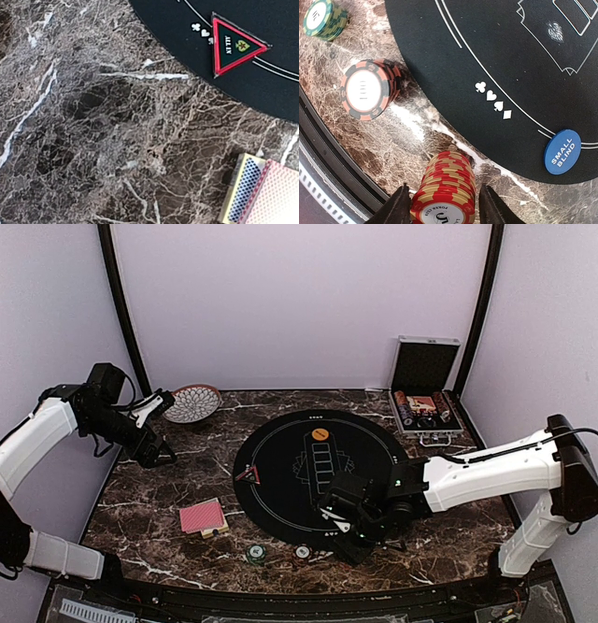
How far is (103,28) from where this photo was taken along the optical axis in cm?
30.3

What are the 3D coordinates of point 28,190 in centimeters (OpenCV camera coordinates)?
(-11.8, 7.5, 27.1)

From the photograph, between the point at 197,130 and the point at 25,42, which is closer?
the point at 197,130

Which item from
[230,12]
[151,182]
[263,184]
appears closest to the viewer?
[263,184]

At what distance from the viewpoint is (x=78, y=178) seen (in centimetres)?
27.2

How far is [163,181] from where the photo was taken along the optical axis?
0.884ft

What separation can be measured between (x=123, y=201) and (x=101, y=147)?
54 millimetres

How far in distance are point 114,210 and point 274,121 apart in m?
0.17

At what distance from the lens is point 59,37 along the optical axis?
30.3 cm

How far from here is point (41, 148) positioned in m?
0.28

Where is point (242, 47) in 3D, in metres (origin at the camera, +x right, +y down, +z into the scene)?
(0.092, -0.065, 0.287)

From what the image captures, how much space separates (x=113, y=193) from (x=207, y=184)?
8.7cm

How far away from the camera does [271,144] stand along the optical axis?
0.895 feet

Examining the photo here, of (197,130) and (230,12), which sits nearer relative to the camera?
(197,130)

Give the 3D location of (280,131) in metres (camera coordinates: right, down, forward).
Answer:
(0.128, 0.019, 0.275)

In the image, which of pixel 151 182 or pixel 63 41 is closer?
pixel 151 182

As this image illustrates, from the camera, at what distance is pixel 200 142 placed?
27.6 cm

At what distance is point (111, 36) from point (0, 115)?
0.14 meters

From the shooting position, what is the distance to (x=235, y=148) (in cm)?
27.3

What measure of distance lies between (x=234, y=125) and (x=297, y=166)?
77mm

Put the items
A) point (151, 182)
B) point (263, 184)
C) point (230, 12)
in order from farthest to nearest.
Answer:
1. point (230, 12)
2. point (151, 182)
3. point (263, 184)

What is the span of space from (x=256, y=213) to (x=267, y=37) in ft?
0.59

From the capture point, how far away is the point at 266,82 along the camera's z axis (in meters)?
0.28
